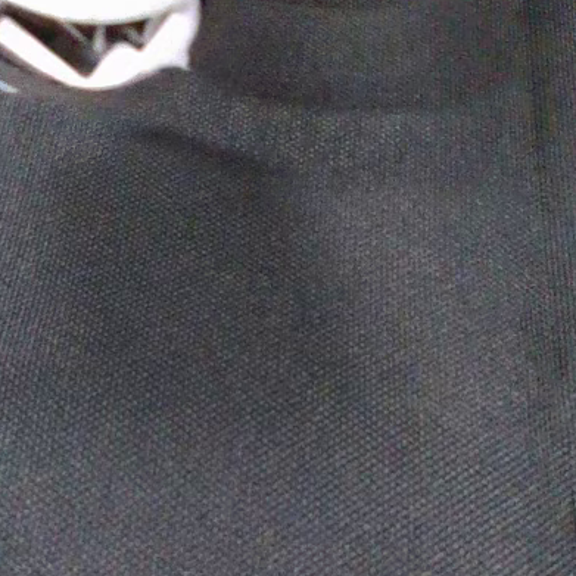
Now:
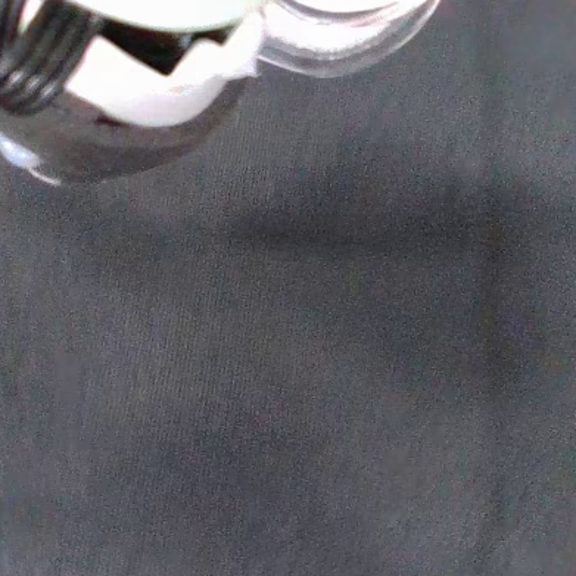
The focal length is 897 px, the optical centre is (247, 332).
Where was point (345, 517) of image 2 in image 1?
[377, 384]
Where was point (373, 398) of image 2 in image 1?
[405, 254]
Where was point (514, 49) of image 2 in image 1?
out of view
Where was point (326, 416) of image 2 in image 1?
[352, 274]
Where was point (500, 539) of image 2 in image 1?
[554, 405]
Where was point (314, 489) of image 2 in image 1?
[341, 354]
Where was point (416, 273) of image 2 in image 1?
[448, 118]
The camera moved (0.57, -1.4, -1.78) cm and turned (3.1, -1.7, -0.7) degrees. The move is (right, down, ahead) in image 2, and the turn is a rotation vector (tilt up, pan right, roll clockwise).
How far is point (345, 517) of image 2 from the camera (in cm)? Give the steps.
Same point in image 1: (377, 384)
Lens distortion: small
With the camera's turn undone = (377, 384) rotated by (-3.1, 1.7, 0.7) degrees = (404, 435)
Parallax in y = 435 - 517 = -82 px
Pixels from centre = 435 - 332 = 103 px
Depth = (focal length * move down - pixels from centre * move ahead) / parallax = (897 * (-1.4) - 103 * (-1.78)) / (-82) = (-1255.8 - (-183.34)) / (-82) = -1072.46 / (-82) = 13.1 cm
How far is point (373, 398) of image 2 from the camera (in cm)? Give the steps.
Same point in image 1: (405, 254)
Lens distortion: small
With the camera's turn undone = (405, 254) rotated by (-3.1, 1.7, 0.7) degrees = (433, 305)
Parallax in y = 305 - 398 = -93 px
Pixels from centre = 305 - 332 = -27 px
Depth = (focal length * move down - pixels from centre * move ahead) / parallax = (897 * (-1.4) - (-27) * (-1.78)) / (-93) = (-1255.8 - 48.06) / (-93) = -1303.86 / (-93) = 14.0 cm
